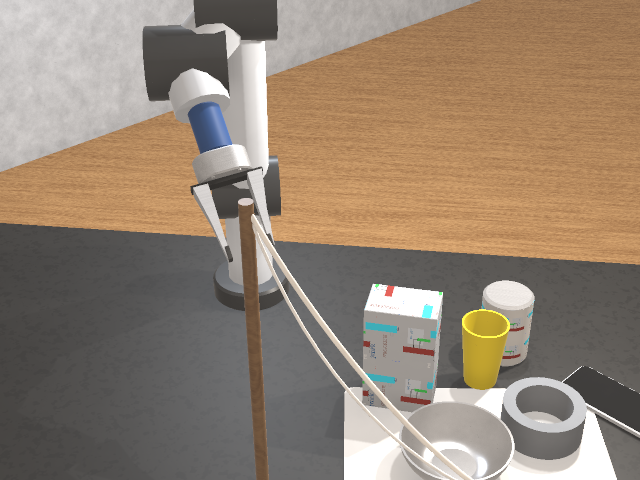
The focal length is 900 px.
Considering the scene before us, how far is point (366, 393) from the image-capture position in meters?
1.264

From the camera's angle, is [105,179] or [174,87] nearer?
[174,87]

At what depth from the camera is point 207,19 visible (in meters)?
1.140

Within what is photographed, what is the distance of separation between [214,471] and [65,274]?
560 mm

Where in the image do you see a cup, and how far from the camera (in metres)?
(483, 348), 1.254 metres

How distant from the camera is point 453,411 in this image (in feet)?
3.980

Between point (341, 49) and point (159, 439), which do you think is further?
point (341, 49)

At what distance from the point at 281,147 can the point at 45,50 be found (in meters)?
0.949

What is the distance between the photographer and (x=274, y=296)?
1475 millimetres

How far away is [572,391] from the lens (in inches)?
48.24

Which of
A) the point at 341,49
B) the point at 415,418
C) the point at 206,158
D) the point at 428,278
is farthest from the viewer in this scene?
the point at 341,49

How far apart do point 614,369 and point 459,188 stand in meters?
1.935

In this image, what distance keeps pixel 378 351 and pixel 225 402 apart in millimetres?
238

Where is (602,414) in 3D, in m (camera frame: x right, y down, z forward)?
(0.390, 0.241, 1.247)

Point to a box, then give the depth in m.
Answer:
(401, 346), 1.208 m

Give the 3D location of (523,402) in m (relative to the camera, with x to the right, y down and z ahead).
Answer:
(0.281, 0.224, 1.247)

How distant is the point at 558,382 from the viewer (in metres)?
1.241

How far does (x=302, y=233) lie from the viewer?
298.1 cm

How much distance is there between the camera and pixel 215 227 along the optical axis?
1105mm
